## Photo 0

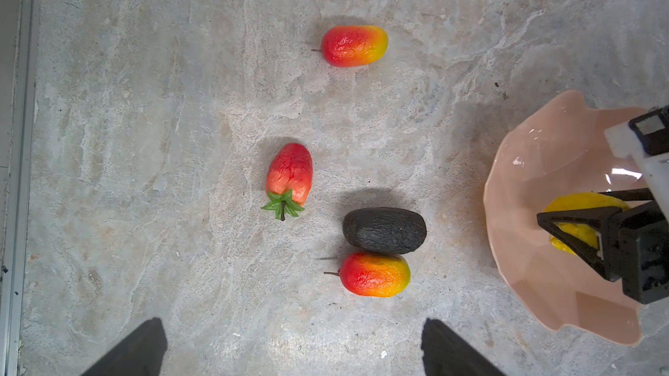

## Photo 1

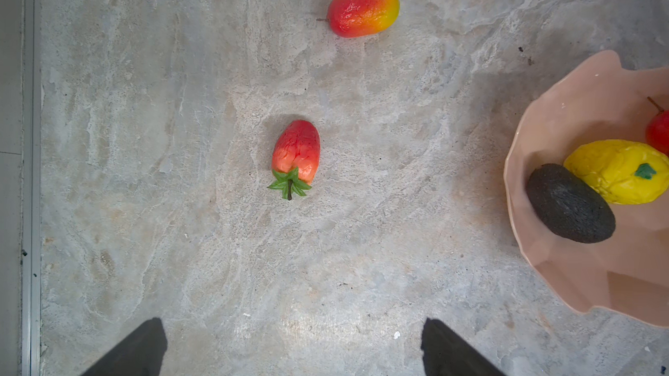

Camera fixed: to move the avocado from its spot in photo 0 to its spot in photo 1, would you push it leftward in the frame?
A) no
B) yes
A

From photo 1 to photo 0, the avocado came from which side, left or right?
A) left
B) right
B

